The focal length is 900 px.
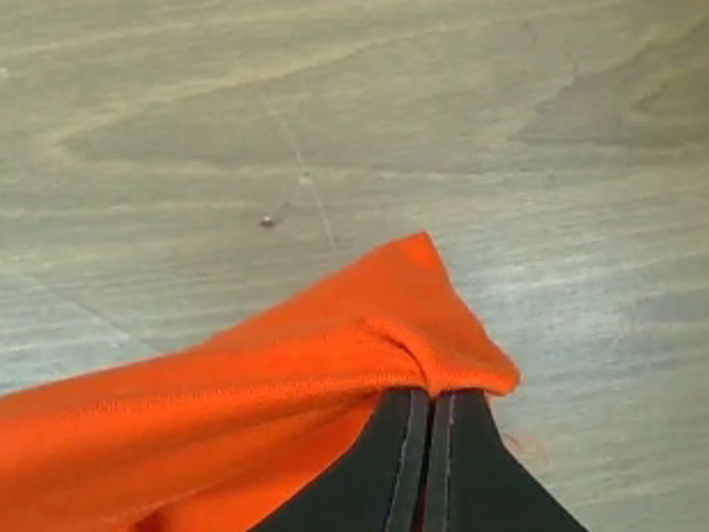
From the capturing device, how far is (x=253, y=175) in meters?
0.28

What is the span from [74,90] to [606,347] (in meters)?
0.18

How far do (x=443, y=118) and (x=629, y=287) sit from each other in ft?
0.26

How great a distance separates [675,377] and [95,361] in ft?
0.56

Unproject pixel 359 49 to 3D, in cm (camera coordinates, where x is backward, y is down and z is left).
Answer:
(-28.0, -6.7, -0.2)

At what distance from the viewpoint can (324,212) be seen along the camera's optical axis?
274mm

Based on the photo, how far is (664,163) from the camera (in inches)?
10.85

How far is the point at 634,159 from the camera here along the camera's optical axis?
276 millimetres

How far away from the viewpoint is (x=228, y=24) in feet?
0.92

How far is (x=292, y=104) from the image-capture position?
0.28m

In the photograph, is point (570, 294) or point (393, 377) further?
point (570, 294)

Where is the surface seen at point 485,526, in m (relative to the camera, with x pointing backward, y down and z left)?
(-0.083, 0.024, -0.012)

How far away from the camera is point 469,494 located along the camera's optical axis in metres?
0.09

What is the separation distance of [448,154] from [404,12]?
4.7 cm

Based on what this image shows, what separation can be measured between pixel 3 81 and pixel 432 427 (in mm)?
211

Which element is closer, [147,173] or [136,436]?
[136,436]

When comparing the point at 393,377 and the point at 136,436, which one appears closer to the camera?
the point at 393,377

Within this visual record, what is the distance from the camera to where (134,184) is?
0.28 m

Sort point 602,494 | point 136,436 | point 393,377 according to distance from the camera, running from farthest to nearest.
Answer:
point 602,494 > point 136,436 > point 393,377

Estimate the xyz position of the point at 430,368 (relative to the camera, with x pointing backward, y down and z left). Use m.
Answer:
(-0.147, 0.017, -0.013)

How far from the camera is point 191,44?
11.03 inches

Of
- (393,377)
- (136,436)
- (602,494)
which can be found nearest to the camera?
(393,377)

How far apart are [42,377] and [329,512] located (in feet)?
0.65
